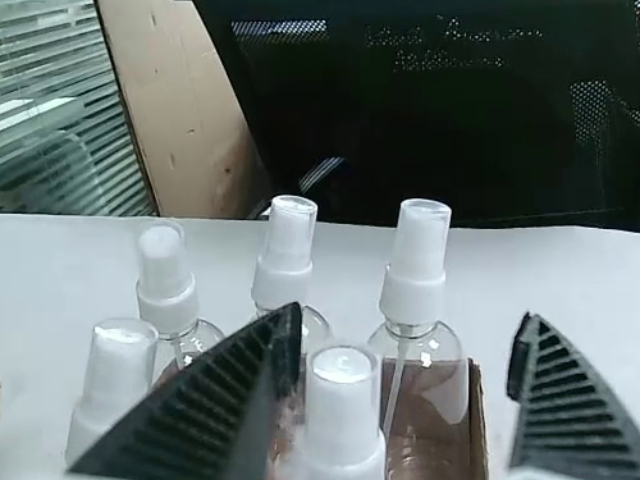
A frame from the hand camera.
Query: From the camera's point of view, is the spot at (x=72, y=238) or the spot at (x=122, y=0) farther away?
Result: the spot at (x=122, y=0)
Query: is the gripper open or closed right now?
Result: it's open, with a wide gap between its fingers.
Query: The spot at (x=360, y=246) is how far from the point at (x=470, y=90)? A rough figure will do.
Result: 18 cm
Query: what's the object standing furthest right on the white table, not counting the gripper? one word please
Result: bottle
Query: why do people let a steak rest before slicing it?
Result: resting helps the meat hold on to its juices when you cut it.
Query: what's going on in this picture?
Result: a gripper with dark ridged fingers is reaching over a white table toward some clear spray bottles with white tops, a few of them in a brown box.
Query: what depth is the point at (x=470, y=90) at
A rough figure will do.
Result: 55 cm
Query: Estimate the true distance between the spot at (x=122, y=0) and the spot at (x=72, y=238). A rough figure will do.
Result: 65 cm
